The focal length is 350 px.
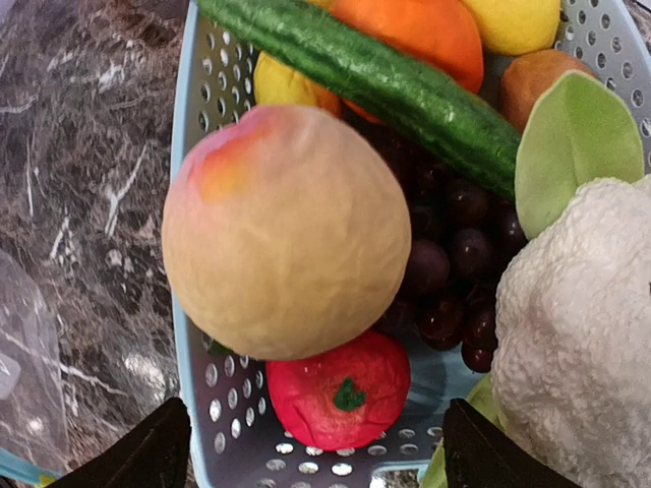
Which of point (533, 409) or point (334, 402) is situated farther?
point (334, 402)

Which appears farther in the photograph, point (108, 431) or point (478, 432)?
point (108, 431)

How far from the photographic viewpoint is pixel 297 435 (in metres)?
0.124

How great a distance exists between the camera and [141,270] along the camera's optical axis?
0.214 metres

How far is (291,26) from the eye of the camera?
0.349 feet

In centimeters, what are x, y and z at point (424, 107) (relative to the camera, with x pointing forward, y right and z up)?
(10.6, 3.6, 4.5)

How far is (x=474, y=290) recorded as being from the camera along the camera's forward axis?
129 mm

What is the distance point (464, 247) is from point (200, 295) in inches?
3.78

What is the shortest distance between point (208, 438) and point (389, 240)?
98 millimetres

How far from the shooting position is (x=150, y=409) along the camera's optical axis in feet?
0.670

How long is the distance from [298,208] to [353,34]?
75mm

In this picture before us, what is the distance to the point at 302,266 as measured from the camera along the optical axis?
0.076 meters

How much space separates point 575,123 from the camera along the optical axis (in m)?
0.078

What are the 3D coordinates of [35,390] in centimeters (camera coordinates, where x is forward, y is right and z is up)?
(22.7, -25.7, -13.4)

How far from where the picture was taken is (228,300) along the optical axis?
0.078m

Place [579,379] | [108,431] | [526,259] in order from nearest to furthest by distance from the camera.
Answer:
[579,379]
[526,259]
[108,431]

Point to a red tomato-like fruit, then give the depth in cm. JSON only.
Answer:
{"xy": [341, 390], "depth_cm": 11.6}

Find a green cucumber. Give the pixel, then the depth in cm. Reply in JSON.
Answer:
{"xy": [392, 76], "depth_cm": 10.4}

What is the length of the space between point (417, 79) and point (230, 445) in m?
0.155

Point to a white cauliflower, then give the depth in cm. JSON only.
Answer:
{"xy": [580, 337], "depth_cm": 6.7}
